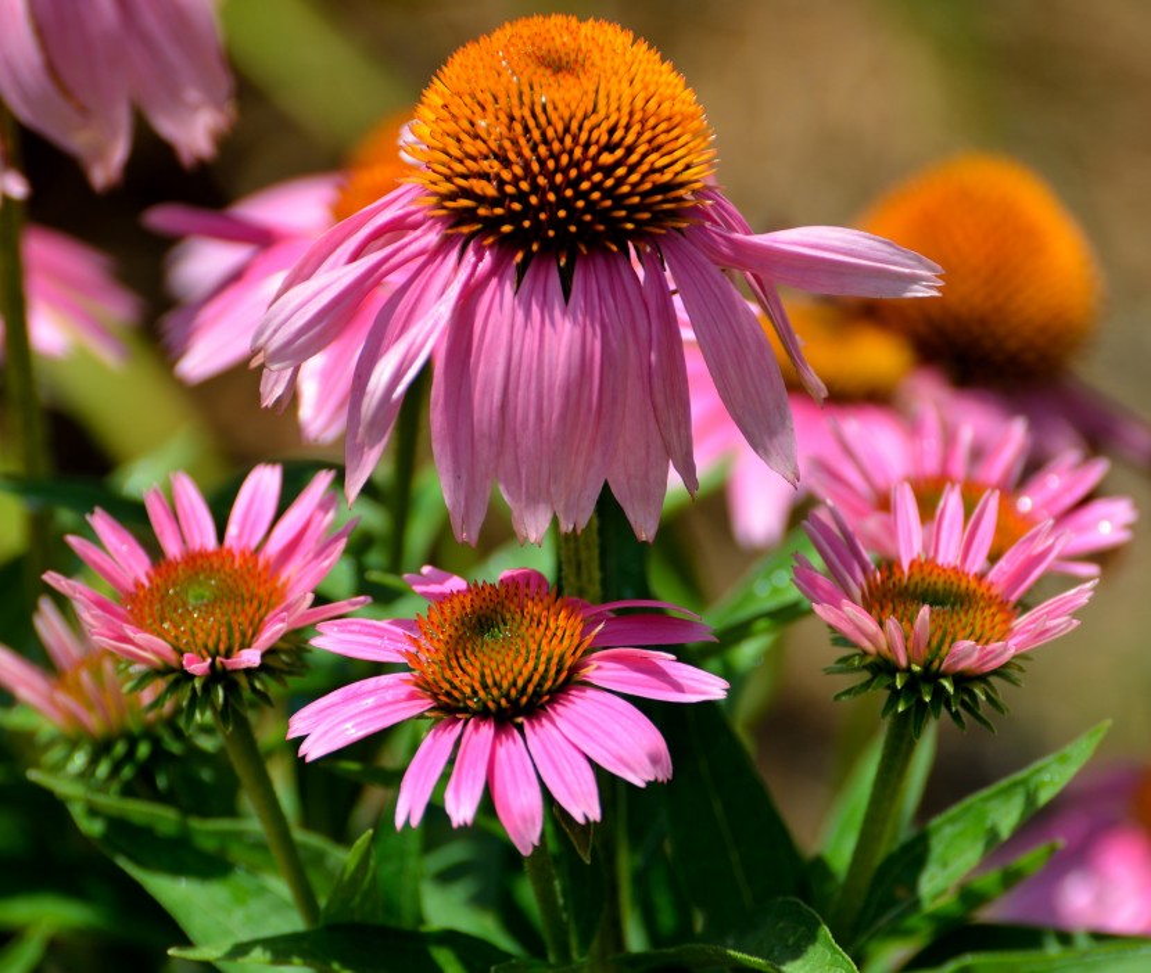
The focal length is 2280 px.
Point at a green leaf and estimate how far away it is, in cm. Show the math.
Position in the image: (968, 835)
Edge pixels: (860, 921), (1107, 724)
Size in the image = sqrt((1107 - 860)^2 + (921 - 724)^2) = 316 px
Actual size ≈ 4.2 cm
Depth = focal length * actual size / size in the image = 2280 * 4.2 / 316 = 30.3 cm
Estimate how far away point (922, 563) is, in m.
0.28
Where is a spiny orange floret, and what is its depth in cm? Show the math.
Position in the image: (560, 139)
Edge pixels: (413, 130), (710, 147)
Size in the image = sqrt((710 - 413)^2 + (147 - 130)^2) = 297 px
Actual size ≈ 3.5 cm
Depth = focal length * actual size / size in the image = 2280 * 3.5 / 297 = 26.9 cm
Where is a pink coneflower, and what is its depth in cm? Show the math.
Position in the image: (560, 282)
Edge pixels: (261, 326), (932, 265)
Size in the image = sqrt((932 - 261)^2 + (326 - 265)^2) = 674 px
Actual size ≈ 7.9 cm
Depth = focal length * actual size / size in the image = 2280 * 7.9 / 674 = 26.7 cm
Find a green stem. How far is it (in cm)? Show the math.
Position in the image: (877, 824)
Edge pixels: (841, 940), (910, 710)
Size in the image = sqrt((910 - 841)^2 + (940 - 710)^2) = 240 px
Actual size ≈ 3.0 cm
Depth = focal length * actual size / size in the image = 2280 * 3.0 / 240 = 28.5 cm
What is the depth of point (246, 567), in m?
0.28
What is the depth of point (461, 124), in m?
0.27
